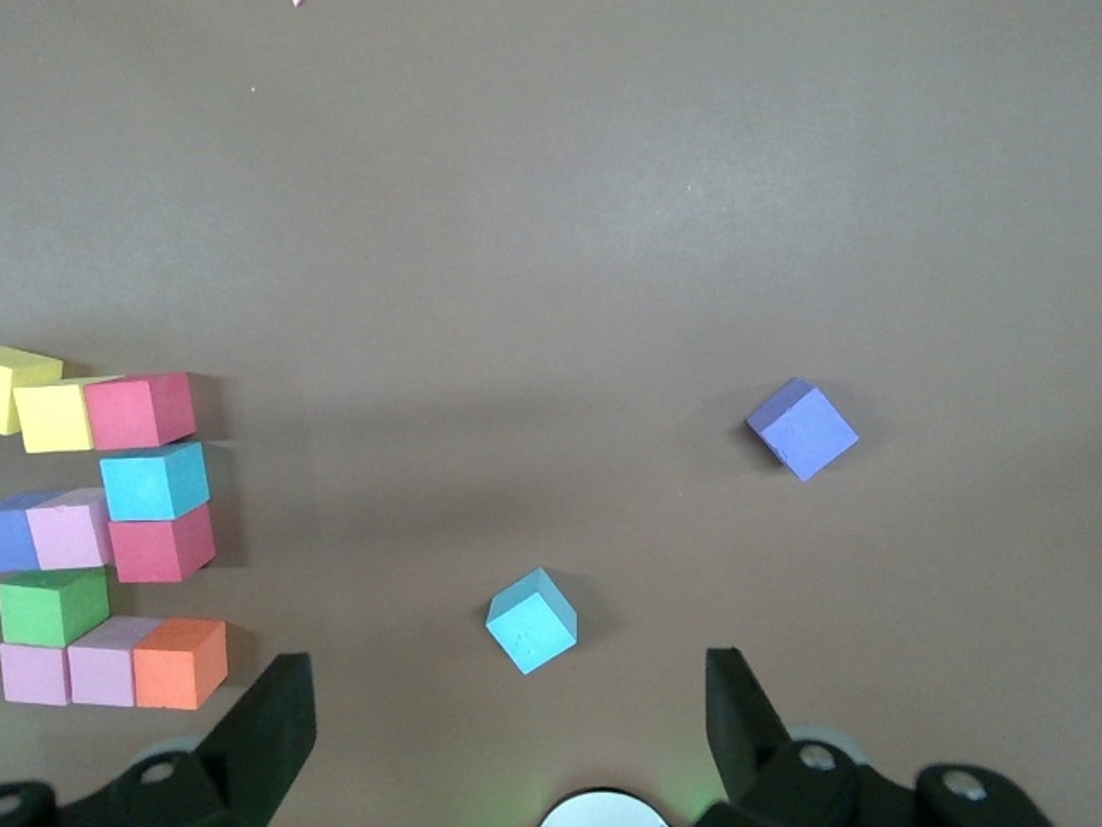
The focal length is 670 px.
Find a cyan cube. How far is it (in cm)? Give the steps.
Location: (534, 621)
Edge pixels: (507, 588), (558, 654)
Size in the image = sqrt((558 - 507)^2 + (654 - 588)^2) = 83 px
Physical size: about 7.7 cm
Distance = focal length * physical size / size in the image = 670 * 7.7 / 83 = 62.2 cm
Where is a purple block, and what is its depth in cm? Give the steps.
Location: (100, 659)
Edge pixels: (109, 705), (116, 618)
Size in the image = sqrt((116 - 109)^2 + (705 - 618)^2) = 87 px
Physical size: about 8.4 cm
Distance = focal length * physical size / size in the image = 670 * 8.4 / 87 = 64.7 cm
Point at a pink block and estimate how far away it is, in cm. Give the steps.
Location: (135, 412)
Edge pixels: (136, 377), (144, 447)
Size in the image = sqrt((144 - 136)^2 + (447 - 377)^2) = 70 px
Physical size: about 6.3 cm
Distance = focal length * physical size / size in the image = 670 * 6.3 / 70 = 60.3 cm
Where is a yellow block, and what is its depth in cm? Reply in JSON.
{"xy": [24, 369], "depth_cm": 59.5}
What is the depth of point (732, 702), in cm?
12.6
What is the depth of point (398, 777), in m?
0.708
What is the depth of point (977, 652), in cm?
64.7
